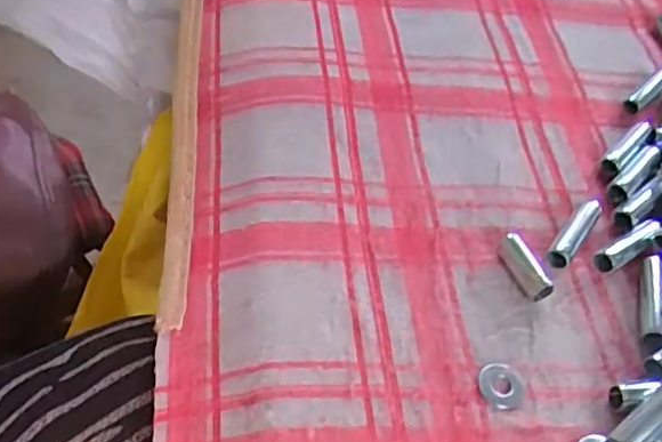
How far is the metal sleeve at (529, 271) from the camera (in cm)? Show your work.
Edges: (503, 237), (545, 297)
True size ≈ 3.2 cm
Size in pixels = √((545 - 503)² + (297 - 237)²) = 73 px
Focal length ≈ 670 px
Distance from the camera = focal length × true size / size in pixels = 670 × 3.2 / 73 = 29.4 cm
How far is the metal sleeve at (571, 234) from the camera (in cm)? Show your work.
Edges: (596, 199), (551, 267)
True size ≈ 3.7 cm
Size in pixels = √((596 - 551)² + (267 - 199)²) = 82 px
Distance from the camera = focal length × true size / size in pixels = 670 × 3.7 / 82 = 30.2 cm
